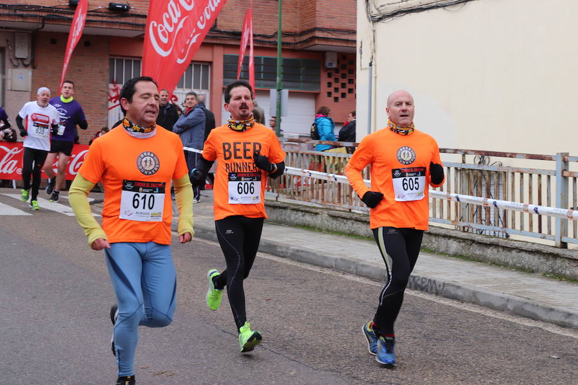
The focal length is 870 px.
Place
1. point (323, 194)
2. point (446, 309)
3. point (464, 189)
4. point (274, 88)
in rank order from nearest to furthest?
point (446, 309) → point (464, 189) → point (323, 194) → point (274, 88)

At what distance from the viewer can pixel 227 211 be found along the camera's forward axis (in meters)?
6.22

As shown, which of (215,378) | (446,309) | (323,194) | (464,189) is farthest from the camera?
(323,194)

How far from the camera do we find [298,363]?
570 centimetres

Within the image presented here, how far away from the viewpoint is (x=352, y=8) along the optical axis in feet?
86.1

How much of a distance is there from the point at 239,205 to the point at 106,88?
64.4ft

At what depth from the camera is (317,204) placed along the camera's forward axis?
13375 millimetres

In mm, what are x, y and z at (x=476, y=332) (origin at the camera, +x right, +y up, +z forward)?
(1481, -1107, 6898)

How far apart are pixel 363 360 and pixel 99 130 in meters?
20.1

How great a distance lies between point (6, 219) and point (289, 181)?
14.2 ft

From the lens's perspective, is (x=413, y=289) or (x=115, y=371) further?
(x=413, y=289)

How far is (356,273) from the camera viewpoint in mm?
9719

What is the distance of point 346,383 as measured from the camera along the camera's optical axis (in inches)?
208

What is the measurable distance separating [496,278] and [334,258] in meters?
2.02

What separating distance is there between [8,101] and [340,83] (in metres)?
10.1

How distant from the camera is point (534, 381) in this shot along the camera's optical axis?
5508 mm

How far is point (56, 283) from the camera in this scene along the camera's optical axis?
823 centimetres

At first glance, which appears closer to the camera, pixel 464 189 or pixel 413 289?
pixel 413 289

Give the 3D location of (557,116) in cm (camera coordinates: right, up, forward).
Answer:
(426, 121, 1388)

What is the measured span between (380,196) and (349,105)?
2198 cm

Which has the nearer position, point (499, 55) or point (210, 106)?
point (499, 55)

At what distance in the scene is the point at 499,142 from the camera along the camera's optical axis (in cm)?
1507

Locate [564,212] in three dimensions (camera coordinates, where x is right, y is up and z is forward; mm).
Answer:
(2821, -207, 8945)
